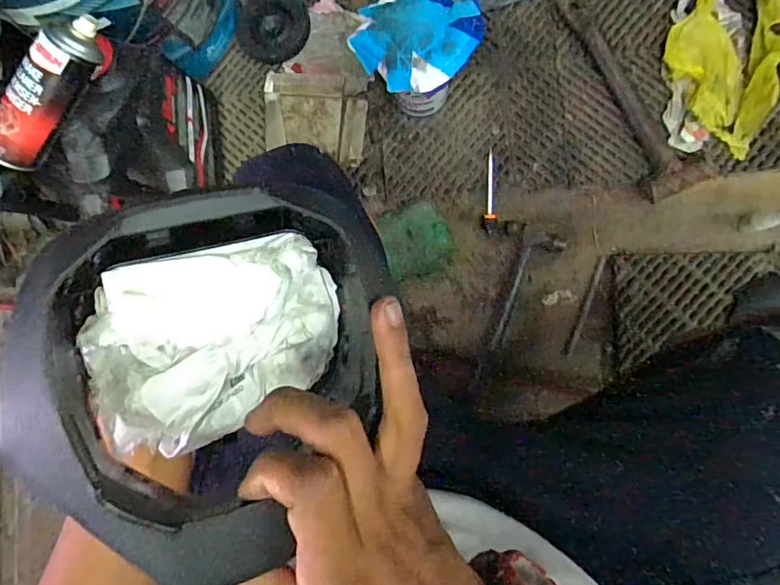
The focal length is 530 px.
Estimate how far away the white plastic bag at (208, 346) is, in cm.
27.8
